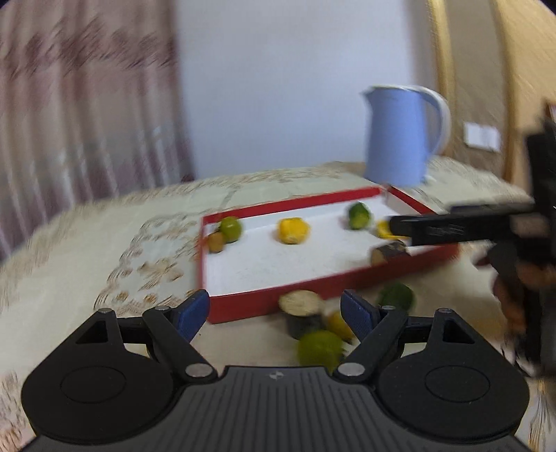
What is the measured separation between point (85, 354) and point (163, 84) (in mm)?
1422

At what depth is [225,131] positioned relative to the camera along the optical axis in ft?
4.155

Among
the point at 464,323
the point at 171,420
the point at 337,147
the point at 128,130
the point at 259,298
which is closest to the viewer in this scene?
the point at 171,420

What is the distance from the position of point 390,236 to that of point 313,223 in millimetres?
119

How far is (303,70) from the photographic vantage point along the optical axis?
3.428 feet

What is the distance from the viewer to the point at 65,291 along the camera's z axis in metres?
0.275

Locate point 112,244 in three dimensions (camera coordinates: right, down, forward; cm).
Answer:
(-28.6, 2.3, 39.2)

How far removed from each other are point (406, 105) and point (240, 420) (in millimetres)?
600

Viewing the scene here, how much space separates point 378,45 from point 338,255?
41.89 inches

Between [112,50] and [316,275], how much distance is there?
1.157 meters

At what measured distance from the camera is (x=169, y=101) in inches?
46.45

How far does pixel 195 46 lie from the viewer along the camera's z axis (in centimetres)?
106.4

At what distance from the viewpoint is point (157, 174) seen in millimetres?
1201

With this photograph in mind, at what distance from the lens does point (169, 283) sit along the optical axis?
0.289 metres

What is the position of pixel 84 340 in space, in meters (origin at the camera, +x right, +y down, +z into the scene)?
(-0.069, 0.039, 0.069)

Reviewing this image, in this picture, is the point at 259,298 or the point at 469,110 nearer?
the point at 259,298

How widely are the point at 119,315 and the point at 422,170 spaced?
639 millimetres

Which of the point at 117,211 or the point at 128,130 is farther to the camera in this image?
the point at 128,130

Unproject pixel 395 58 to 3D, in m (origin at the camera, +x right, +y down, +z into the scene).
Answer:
(0.517, -0.748, 0.853)

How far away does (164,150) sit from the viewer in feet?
3.993

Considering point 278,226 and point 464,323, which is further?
point 278,226

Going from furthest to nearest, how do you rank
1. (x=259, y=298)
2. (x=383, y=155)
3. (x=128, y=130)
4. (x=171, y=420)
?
(x=128, y=130) → (x=383, y=155) → (x=259, y=298) → (x=171, y=420)

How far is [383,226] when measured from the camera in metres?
0.336
